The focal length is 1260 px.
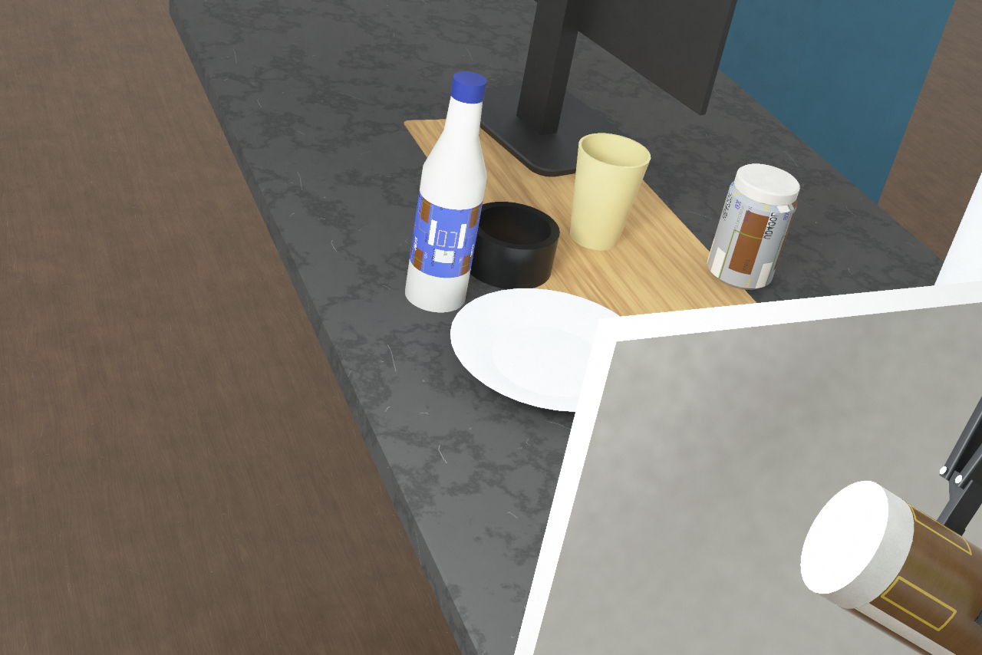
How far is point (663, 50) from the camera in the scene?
1.377m

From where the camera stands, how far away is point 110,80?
3.241 meters

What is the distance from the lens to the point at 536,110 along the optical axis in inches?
61.07

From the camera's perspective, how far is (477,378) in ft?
3.640

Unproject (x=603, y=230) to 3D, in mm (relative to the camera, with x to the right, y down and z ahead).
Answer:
(120, -104, 1350)

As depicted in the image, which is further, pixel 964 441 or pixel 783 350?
pixel 783 350

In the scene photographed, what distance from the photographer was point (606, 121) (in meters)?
1.619

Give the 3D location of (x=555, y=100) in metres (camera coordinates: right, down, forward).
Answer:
(0.078, -0.276, 1.535)

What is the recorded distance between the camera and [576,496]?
697 millimetres

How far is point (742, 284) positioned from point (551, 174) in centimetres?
28.0

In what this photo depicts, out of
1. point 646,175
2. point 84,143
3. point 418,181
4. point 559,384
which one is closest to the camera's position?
point 559,384

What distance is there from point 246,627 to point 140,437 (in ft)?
1.510

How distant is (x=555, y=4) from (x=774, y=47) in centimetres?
102.6

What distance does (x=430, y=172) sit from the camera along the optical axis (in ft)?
3.768

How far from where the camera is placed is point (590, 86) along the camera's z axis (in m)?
1.730

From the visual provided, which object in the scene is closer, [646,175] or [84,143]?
[646,175]

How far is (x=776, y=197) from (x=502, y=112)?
43.8cm
